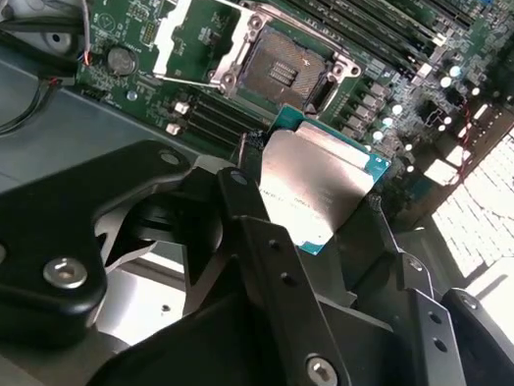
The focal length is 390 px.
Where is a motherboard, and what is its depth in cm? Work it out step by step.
Pixel: (380, 56)
Edges: (78, 72), (486, 72)
Span in pixels = 486 - 78 = 408 px
Physical span ≈ 31.9 cm
Distance = focal length × physical span / span in pixels = 390 × 31.9 / 408 = 30.5 cm
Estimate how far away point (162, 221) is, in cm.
10.5
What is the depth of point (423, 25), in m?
0.278
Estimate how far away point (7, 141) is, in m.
0.235
